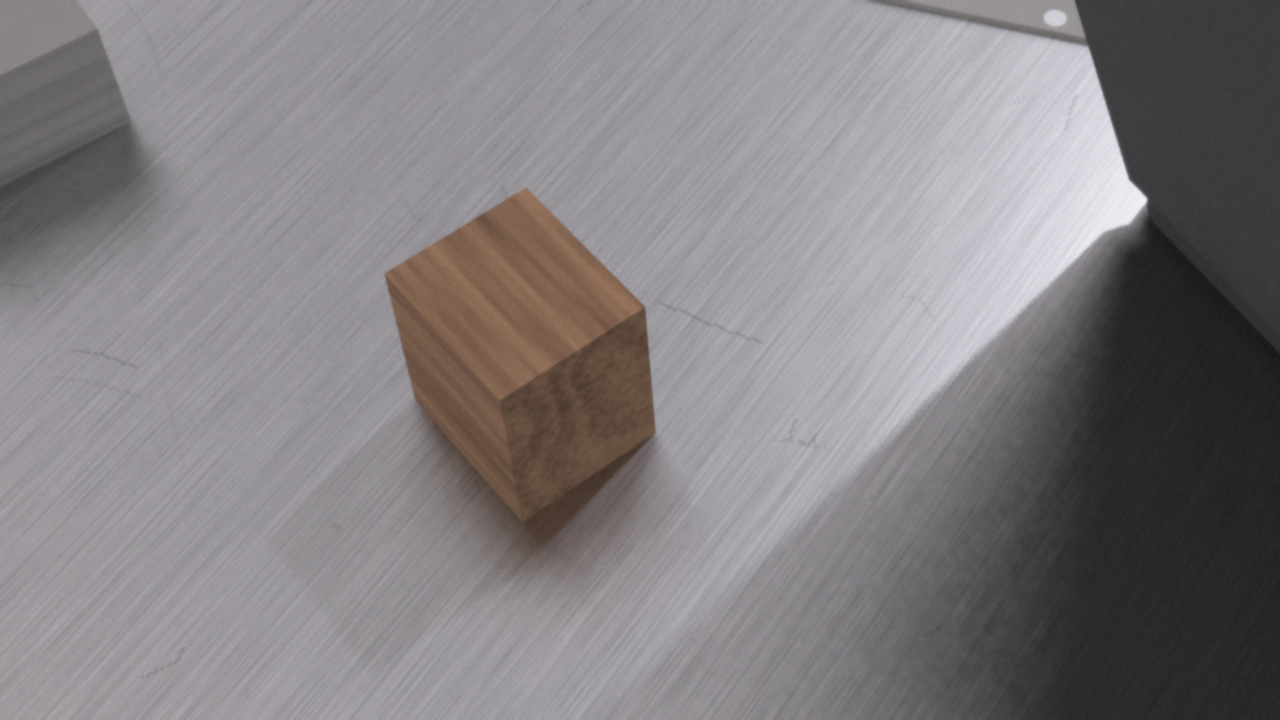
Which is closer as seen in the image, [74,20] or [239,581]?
[239,581]

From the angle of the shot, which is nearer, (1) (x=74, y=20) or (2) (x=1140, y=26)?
(2) (x=1140, y=26)

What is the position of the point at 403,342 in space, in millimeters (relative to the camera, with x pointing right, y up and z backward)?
(-46, 3, -405)

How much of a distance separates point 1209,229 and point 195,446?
0.666ft

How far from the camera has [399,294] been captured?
38.9cm

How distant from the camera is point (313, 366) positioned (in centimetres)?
42.9

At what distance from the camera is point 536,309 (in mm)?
383

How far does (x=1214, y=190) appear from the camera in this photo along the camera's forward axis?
380mm

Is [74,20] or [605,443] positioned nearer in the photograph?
[605,443]

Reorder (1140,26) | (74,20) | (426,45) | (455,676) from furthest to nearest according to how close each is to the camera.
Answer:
(426,45) > (74,20) > (455,676) > (1140,26)

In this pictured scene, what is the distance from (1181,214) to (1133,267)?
2.1 centimetres

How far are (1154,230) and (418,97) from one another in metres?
0.16

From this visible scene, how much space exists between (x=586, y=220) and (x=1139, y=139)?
0.12 metres

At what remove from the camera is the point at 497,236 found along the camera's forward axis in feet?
1.29

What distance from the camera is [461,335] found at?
1.247ft

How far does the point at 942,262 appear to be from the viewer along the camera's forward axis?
43.6 cm

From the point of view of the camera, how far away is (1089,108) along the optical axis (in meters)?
0.46

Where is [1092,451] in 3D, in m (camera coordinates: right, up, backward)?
(0.088, -0.018, -0.407)

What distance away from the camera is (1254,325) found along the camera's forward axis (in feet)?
1.37

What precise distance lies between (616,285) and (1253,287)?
123mm

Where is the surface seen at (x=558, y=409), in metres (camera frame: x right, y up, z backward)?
(-0.015, -0.009, -0.386)

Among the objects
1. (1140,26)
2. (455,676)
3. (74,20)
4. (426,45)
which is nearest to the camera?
(1140,26)

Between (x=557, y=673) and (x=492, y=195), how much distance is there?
117mm
